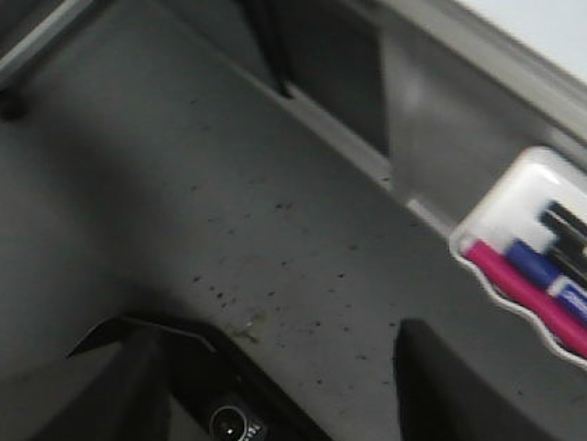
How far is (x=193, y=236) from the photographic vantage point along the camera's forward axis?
3.838 ft

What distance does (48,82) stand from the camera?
4.312 ft

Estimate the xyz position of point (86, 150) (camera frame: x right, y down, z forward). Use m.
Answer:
(-0.382, -0.128, 1.257)

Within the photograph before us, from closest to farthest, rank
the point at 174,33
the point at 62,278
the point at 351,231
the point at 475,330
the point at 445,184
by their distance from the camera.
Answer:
the point at 445,184 → the point at 475,330 → the point at 351,231 → the point at 62,278 → the point at 174,33

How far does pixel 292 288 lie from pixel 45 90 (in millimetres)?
629

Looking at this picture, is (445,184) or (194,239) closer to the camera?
(445,184)

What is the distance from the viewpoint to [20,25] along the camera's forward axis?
4.369ft

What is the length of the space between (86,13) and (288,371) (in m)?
0.79

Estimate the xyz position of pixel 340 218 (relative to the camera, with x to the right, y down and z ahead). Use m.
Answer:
(0.077, -0.004, 1.125)

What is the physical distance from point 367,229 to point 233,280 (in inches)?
9.18

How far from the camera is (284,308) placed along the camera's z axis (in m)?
1.10

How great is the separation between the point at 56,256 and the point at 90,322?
5.49 inches

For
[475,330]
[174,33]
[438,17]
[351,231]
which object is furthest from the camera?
[174,33]

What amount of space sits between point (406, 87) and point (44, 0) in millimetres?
1091

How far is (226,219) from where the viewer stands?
1.17m

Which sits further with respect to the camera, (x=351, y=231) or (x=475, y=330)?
(x=351, y=231)

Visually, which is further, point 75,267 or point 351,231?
point 75,267

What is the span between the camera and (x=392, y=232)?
110.2 cm

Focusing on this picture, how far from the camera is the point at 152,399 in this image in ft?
0.32

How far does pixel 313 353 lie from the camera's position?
107.0cm

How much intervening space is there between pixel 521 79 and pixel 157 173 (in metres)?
1.00

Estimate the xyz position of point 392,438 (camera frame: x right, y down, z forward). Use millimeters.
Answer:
(143, 315, 1019)

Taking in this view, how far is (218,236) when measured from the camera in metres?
1.16
